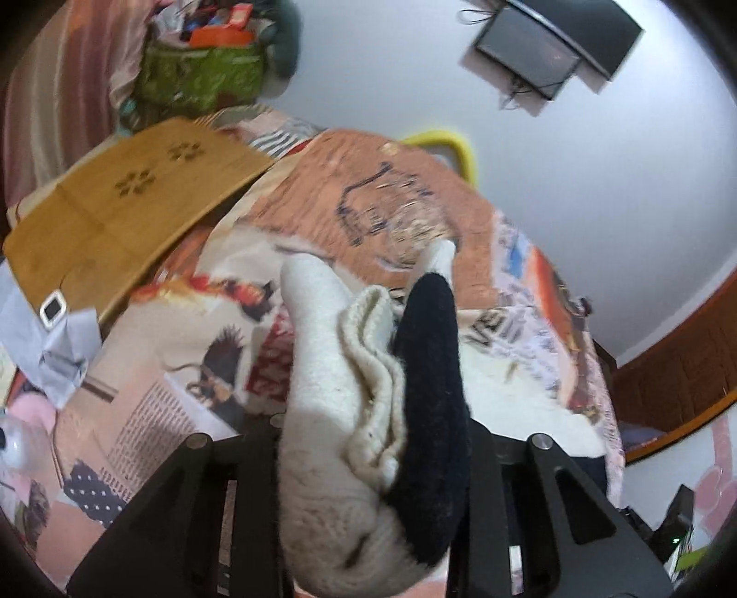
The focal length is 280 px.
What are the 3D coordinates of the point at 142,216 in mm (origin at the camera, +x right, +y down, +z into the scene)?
(-329, -116, 300)

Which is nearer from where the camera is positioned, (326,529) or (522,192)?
(326,529)

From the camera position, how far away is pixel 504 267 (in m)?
0.509

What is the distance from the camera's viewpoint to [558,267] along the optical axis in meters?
1.371

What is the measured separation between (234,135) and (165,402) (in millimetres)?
619

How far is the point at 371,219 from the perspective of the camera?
45.8 cm

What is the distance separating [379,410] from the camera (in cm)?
7.8

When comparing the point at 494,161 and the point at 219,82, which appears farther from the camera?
the point at 494,161

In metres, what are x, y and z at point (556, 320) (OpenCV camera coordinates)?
(0.398, 0.051, 0.510)

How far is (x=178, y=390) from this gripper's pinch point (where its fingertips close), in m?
0.144

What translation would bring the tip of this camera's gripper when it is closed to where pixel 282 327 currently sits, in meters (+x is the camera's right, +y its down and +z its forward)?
(-0.088, -0.004, 0.145)

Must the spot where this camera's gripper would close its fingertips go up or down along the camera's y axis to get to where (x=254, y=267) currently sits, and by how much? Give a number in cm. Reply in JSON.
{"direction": "up", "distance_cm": 6.8}

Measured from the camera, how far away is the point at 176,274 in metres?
0.314

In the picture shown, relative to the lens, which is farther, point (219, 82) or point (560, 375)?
point (219, 82)

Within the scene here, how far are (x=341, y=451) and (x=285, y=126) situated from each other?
81.4cm

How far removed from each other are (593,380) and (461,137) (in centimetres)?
111.7

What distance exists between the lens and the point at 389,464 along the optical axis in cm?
6.3

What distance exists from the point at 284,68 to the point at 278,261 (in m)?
1.256

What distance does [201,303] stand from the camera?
0.230 metres

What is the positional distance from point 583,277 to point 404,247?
1.512 meters

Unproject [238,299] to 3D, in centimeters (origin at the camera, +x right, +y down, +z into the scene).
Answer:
(-13.0, 0.2, 26.1)

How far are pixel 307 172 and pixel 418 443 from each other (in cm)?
46.9

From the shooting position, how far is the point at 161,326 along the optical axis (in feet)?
0.619

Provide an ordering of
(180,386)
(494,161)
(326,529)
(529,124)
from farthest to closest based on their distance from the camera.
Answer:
(494,161) > (529,124) > (180,386) > (326,529)

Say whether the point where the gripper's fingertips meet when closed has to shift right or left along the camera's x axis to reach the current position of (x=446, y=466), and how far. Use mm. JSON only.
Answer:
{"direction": "right", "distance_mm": 19}

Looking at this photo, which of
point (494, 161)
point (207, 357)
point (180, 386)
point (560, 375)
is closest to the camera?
point (180, 386)

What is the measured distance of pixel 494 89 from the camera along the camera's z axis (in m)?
0.884
